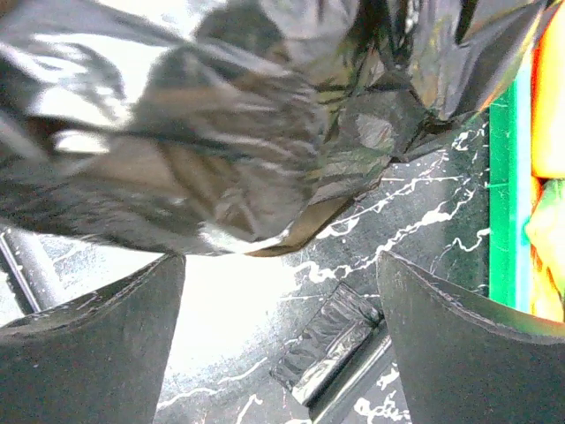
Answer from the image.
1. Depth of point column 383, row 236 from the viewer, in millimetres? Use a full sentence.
Judging by eye, point column 383, row 236 is 337 millimeters from the camera.
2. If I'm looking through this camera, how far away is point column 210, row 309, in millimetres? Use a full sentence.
Judging by eye, point column 210, row 309 is 337 millimeters from the camera.
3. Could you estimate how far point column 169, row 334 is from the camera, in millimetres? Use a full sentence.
Seen from the camera, point column 169, row 334 lies at a depth of 130 millimeters.
